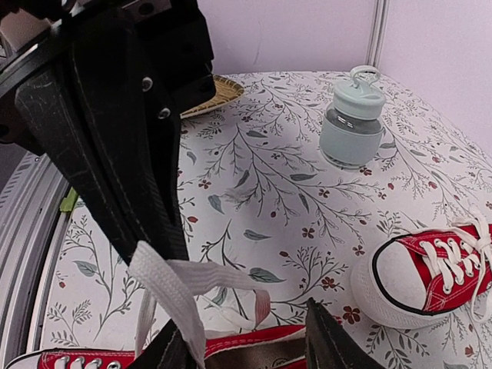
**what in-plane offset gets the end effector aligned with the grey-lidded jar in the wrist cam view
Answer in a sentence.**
The horizontal and vertical correction to target the grey-lidded jar is 12.5 centimeters to the right and 2.1 centimeters up.

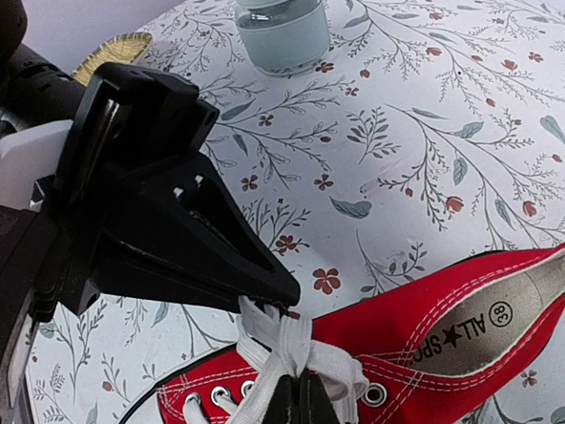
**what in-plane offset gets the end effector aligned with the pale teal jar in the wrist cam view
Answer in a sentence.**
The horizontal and vertical correction to target the pale teal jar is 1.1 centimeters to the left and 13.0 centimeters up.

